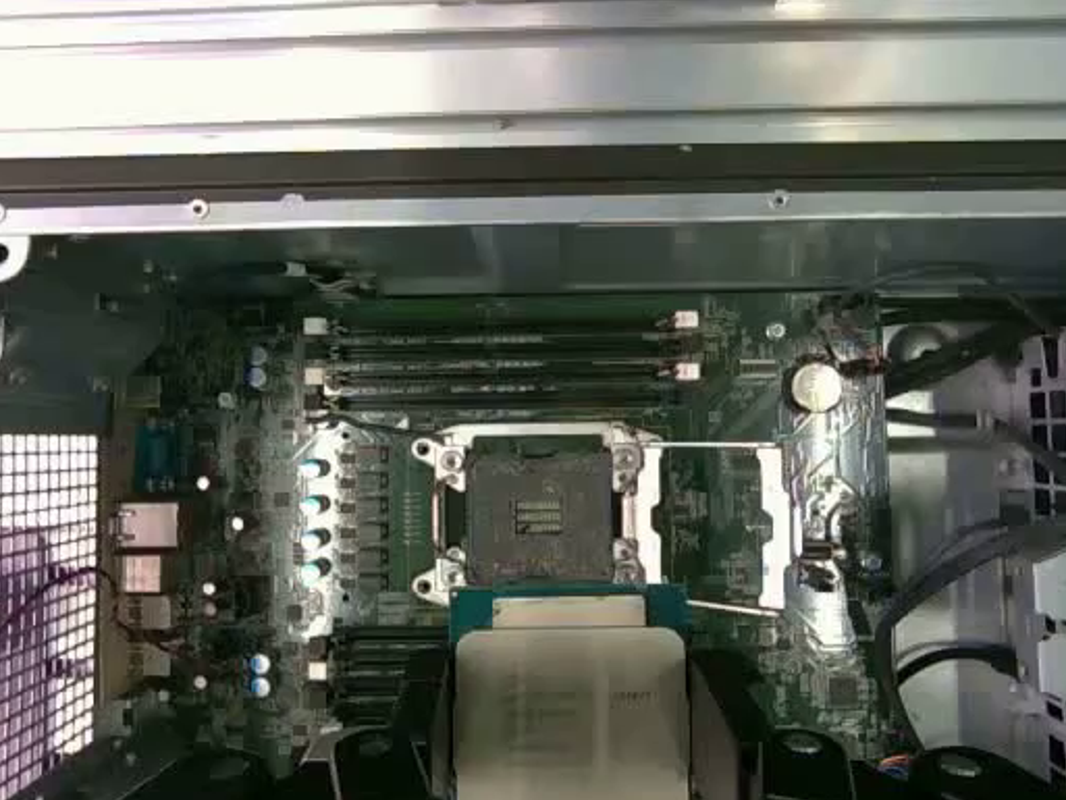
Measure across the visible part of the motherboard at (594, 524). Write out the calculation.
True size ≈ 29.9 cm
Endpoints: (121, 536), (885, 518)
Size in pixels = √((885 − 121)² + (536 − 518)²) = 764 px
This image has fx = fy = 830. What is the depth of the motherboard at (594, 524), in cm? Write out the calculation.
Depth = focal length × true size / size in pixels = 830 × 29.9 / 764 = 32.5 cm
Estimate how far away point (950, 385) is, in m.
0.355
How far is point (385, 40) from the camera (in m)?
0.371
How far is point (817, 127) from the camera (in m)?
0.362
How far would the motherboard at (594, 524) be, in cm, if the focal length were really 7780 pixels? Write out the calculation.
Depth = focal length × true size / size in pixels = 7780 × 29.9 / 764 = 304.5 cm
